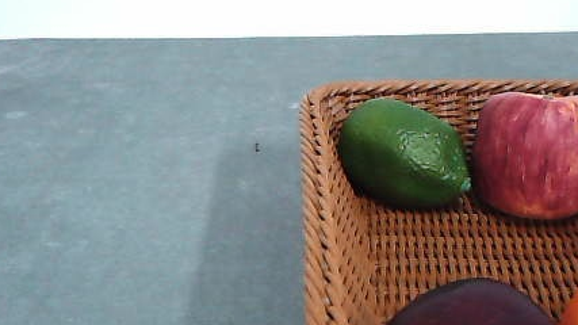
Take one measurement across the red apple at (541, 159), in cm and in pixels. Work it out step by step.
Physical size ≈ 6.5 cm
Endpoints: (539, 218), (544, 95)
Size in the image = √((544 - 539)² + (218 - 95)²) = 123 px
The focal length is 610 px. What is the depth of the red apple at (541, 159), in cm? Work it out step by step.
Distance = focal length · physical size / size in the image = 610 · 6.5 / 123 = 32.2 cm
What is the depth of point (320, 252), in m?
0.247
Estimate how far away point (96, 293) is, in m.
0.327
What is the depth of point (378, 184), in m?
0.360
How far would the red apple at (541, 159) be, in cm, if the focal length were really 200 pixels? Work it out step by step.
Distance = focal length · physical size / size in the image = 200 · 6.5 / 123 = 10.6 cm
